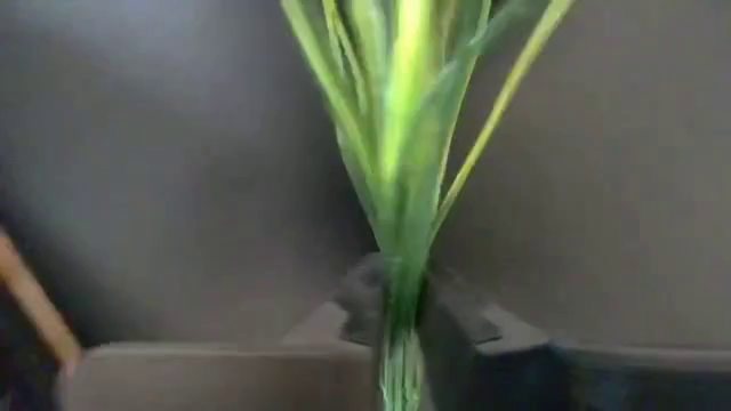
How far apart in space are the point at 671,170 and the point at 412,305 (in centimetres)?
9.2

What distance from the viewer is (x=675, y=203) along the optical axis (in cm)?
11.7

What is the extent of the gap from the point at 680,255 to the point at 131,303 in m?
0.183

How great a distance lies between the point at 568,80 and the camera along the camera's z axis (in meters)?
0.106

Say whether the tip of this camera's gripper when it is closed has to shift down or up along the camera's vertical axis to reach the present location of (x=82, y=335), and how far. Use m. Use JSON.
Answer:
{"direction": "down", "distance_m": 0.024}

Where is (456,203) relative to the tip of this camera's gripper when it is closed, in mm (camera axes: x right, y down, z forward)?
(17, -21, 4)

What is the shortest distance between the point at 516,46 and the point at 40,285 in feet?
0.540

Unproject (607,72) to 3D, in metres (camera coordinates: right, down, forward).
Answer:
(0.069, -0.040, 0.106)

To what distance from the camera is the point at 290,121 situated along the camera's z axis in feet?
0.356

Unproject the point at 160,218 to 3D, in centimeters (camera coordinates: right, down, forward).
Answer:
(-6.5, 0.3, 11.6)

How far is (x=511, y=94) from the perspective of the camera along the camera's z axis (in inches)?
4.15

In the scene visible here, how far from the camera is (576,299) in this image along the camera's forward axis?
0.126 metres

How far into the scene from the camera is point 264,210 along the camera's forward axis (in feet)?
0.380

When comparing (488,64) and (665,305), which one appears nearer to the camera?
(488,64)

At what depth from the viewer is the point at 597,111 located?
10.9 centimetres

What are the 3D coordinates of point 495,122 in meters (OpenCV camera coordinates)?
(0.037, -0.025, 0.107)

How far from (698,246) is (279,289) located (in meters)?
0.139

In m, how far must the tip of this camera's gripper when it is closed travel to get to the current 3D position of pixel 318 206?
0.033

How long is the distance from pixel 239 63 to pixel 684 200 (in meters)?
0.143

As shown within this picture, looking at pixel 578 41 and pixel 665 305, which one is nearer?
pixel 578 41

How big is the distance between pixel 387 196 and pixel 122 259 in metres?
0.089

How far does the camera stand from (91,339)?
0.411 feet

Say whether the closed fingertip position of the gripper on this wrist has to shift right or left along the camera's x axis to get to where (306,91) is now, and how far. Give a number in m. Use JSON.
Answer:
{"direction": "left", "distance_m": 0.028}

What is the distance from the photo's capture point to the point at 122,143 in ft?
0.359
